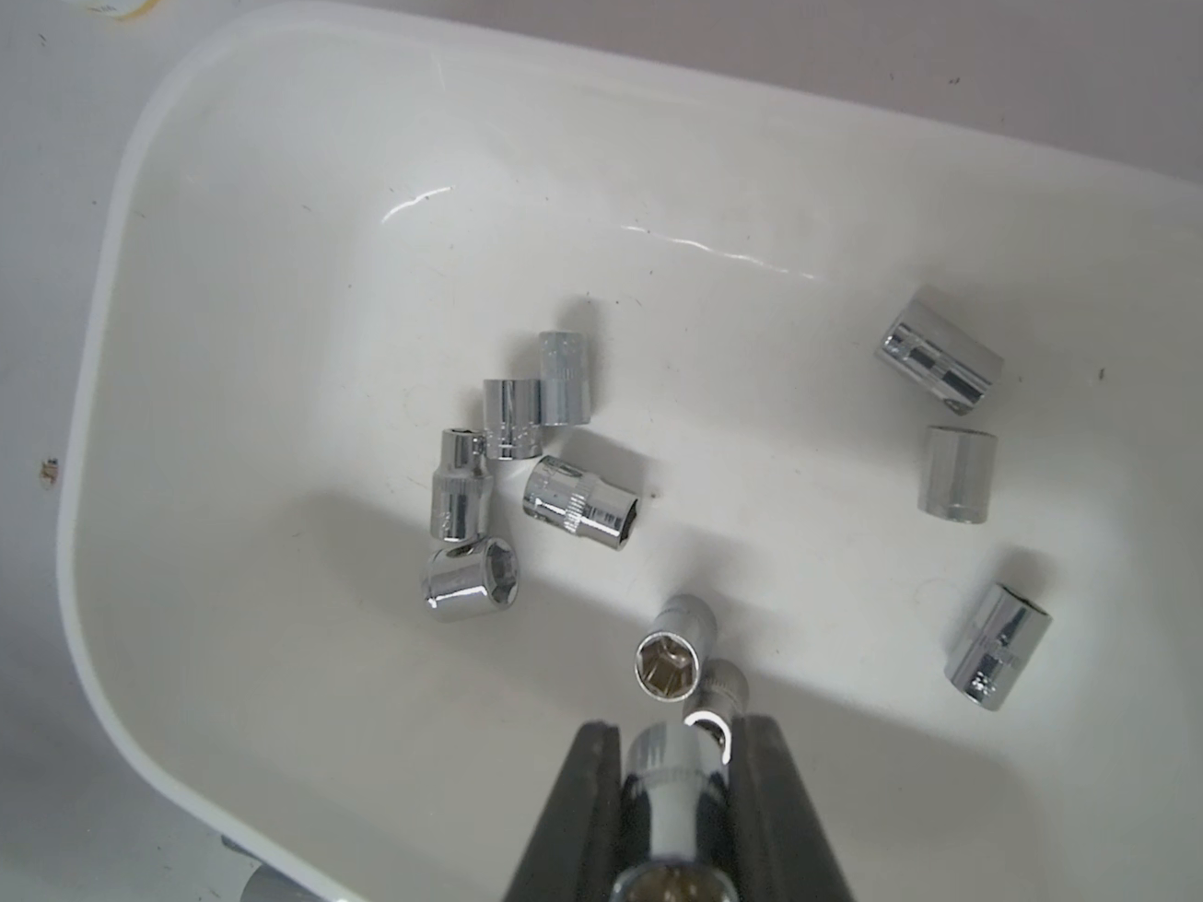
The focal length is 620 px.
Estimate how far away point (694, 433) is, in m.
0.171
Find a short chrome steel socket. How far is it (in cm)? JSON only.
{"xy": [570, 499], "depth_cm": 17.3}
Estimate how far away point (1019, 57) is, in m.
0.152
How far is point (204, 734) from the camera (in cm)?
14.6
